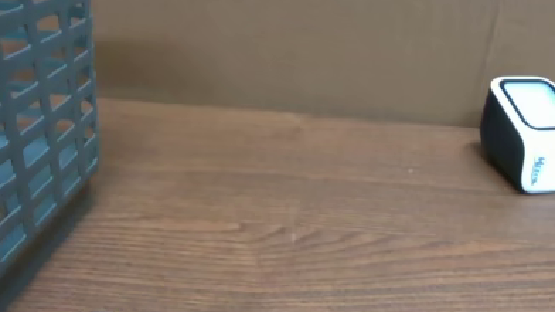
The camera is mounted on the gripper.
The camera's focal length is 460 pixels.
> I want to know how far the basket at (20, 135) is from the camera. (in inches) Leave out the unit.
11.9
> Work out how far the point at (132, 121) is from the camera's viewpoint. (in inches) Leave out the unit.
23.6
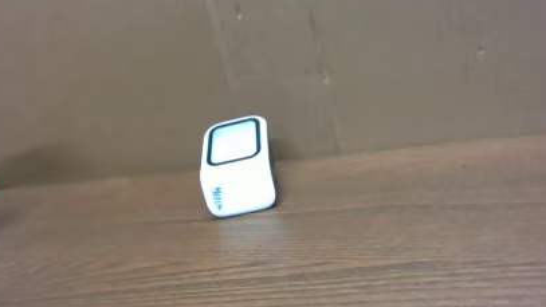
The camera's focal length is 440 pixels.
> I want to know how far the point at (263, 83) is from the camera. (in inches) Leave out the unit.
25.3
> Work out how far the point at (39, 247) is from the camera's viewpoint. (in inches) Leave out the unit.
23.8
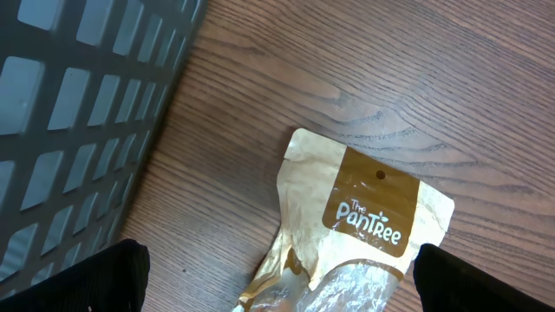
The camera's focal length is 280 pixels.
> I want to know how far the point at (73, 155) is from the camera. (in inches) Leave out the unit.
5.0
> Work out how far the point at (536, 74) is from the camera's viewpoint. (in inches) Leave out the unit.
9.0
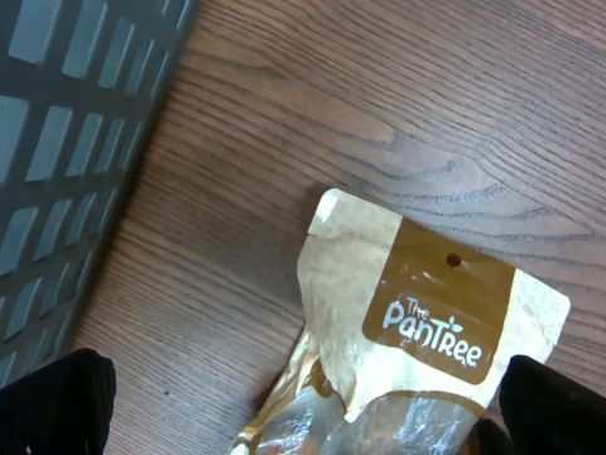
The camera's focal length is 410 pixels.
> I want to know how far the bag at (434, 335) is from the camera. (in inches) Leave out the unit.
8.2
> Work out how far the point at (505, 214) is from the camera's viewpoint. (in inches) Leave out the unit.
9.6
